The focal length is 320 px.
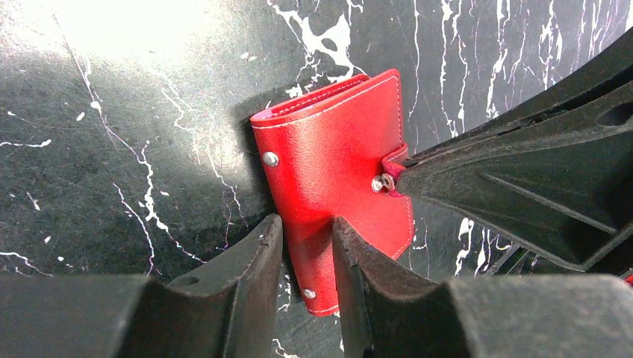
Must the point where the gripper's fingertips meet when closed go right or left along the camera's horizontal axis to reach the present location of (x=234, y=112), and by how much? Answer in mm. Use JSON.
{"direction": "left", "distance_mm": 28}

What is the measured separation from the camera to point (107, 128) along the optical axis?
0.10 m

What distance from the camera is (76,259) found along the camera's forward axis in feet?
0.35

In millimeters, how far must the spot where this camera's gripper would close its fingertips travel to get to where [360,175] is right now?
34

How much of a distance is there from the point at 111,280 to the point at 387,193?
151 millimetres

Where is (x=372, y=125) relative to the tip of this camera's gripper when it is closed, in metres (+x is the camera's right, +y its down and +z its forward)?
(0.031, -0.044, 0.001)

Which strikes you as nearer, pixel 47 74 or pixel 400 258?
pixel 47 74

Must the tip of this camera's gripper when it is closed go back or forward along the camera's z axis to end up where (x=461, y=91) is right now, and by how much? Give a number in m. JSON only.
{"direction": "forward", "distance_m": 0.071}

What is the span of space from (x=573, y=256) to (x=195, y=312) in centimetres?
14.6

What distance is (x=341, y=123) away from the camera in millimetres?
137

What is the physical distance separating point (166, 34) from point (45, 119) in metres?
0.04

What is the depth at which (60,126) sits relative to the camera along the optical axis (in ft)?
0.31

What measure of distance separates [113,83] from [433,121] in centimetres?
17.8

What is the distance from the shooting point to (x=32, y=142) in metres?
0.09

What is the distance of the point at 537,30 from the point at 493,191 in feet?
0.72

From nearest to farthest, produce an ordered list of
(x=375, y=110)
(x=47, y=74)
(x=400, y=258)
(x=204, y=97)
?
(x=47, y=74) < (x=204, y=97) < (x=375, y=110) < (x=400, y=258)

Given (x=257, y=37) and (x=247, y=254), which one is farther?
(x=257, y=37)

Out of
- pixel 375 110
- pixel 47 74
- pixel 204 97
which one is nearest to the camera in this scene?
pixel 47 74

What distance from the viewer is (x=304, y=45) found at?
139mm

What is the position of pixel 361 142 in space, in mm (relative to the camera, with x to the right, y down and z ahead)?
(23, -18, 149)

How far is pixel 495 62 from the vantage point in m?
0.24

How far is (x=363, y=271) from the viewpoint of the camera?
8.1 centimetres

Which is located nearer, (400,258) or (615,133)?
(615,133)

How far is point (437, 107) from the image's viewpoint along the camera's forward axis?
20.7 centimetres

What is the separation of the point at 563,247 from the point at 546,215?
14mm

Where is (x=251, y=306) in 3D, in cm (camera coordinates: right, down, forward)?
(-1.4, 2.8, 7.3)

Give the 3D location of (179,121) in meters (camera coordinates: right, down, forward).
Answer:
(-0.047, -0.022, 0.116)
